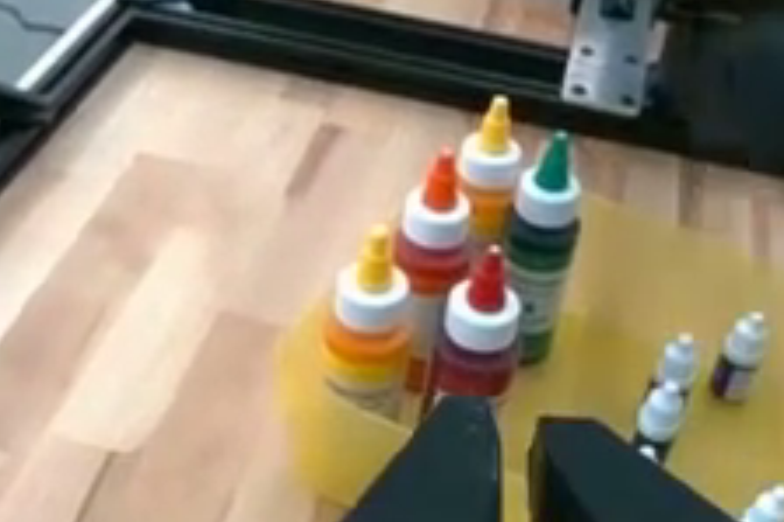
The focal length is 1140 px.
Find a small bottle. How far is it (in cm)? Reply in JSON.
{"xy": [362, 334], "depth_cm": 43.1}
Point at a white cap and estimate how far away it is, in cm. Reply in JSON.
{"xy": [666, 401], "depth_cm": 48.7}
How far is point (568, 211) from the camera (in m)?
0.502
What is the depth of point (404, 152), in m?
0.677
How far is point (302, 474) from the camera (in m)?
0.475
